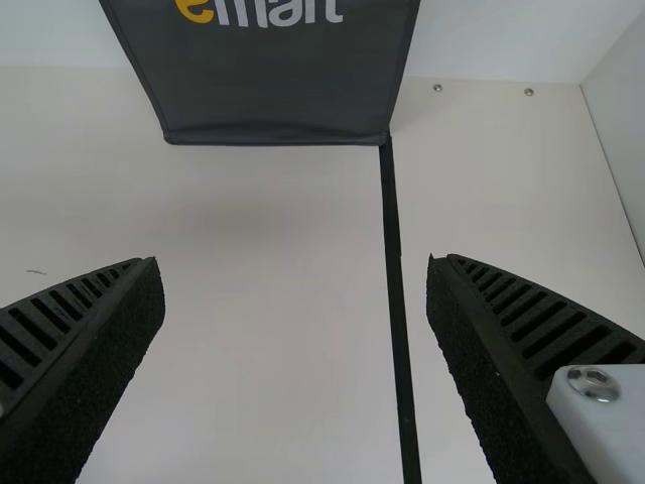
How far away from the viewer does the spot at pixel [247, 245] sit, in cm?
46.8 centimetres.

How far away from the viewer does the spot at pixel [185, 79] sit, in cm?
42.8 centimetres.

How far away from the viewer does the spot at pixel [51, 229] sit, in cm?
46.7 centimetres.

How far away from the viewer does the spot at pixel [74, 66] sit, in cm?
57.5 centimetres.

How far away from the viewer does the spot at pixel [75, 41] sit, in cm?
53.9 centimetres.

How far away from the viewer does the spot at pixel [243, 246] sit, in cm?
46.7 centimetres.

